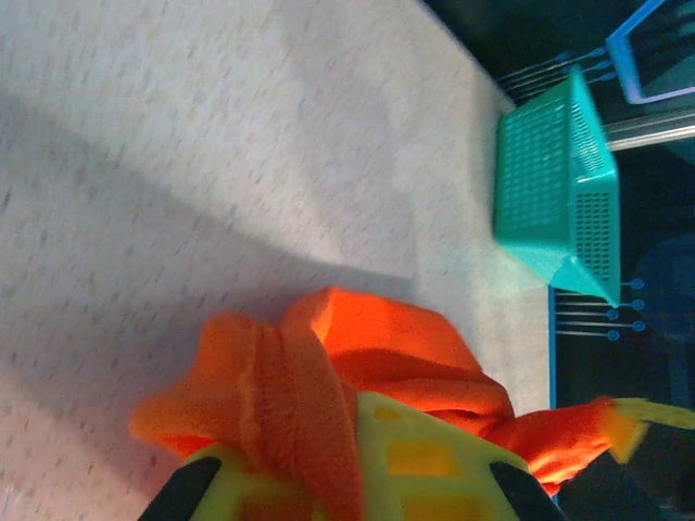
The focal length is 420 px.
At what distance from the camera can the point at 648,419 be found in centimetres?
29.2

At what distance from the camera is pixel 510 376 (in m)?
0.600

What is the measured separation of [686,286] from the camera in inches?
27.29

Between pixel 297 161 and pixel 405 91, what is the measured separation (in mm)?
178

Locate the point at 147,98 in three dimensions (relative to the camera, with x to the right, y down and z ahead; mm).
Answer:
(-104, -84, 218)

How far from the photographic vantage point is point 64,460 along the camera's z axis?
0.183 m

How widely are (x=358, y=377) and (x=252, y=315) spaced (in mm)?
91

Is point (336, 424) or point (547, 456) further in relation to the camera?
point (547, 456)

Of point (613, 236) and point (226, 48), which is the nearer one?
point (226, 48)

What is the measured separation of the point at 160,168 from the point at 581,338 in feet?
2.630

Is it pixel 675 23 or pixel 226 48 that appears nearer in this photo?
pixel 226 48

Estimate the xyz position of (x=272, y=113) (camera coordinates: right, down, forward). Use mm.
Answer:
(-50, -98, 282)

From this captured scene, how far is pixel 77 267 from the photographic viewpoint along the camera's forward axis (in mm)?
190

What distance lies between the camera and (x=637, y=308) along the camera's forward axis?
2.403 feet

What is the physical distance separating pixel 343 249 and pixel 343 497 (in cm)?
27.9

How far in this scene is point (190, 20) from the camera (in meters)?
0.239

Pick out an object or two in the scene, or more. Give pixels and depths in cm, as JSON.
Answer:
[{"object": "basket", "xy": [559, 185], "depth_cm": 49.7}, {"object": "ribbed orange hem", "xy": [310, 413], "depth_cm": 7.9}]

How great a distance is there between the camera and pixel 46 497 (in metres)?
0.177
